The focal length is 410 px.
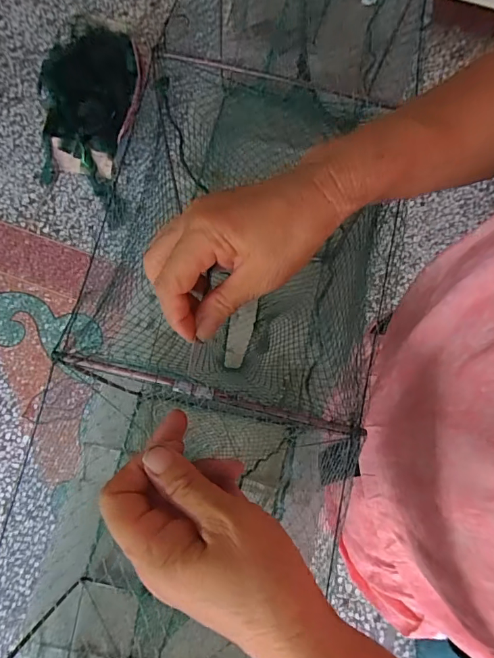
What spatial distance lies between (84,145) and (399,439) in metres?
1.260

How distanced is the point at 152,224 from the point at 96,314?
338 mm

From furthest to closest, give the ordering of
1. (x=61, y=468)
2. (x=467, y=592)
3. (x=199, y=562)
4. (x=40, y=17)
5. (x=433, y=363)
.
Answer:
(x=40, y=17) → (x=61, y=468) → (x=433, y=363) → (x=467, y=592) → (x=199, y=562)

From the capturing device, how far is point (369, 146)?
24.5 cm

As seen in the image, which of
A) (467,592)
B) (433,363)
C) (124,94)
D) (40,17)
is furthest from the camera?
(40,17)

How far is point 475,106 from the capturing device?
252 millimetres

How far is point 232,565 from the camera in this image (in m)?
0.171

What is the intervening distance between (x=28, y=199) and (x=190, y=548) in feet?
4.485

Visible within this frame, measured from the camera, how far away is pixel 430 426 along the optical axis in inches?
9.48

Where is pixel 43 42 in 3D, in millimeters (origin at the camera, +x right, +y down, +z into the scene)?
(-670, -941, 1387)

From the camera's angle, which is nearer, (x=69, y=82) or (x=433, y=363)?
(x=433, y=363)

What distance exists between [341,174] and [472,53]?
1829 millimetres

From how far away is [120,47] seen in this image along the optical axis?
47.88 inches

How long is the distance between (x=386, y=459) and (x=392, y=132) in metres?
0.205

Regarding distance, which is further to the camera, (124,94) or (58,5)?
(58,5)

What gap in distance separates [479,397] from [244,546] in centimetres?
14.3

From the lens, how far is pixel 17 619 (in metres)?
1.006

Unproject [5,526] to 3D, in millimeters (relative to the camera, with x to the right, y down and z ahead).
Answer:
(-644, 527, 1067)

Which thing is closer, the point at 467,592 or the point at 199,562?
the point at 199,562

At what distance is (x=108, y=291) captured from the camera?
128.2cm

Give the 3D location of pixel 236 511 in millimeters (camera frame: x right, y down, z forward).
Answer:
(-5, 84, 187)

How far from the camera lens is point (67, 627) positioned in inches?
17.65

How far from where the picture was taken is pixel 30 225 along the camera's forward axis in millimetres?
1259
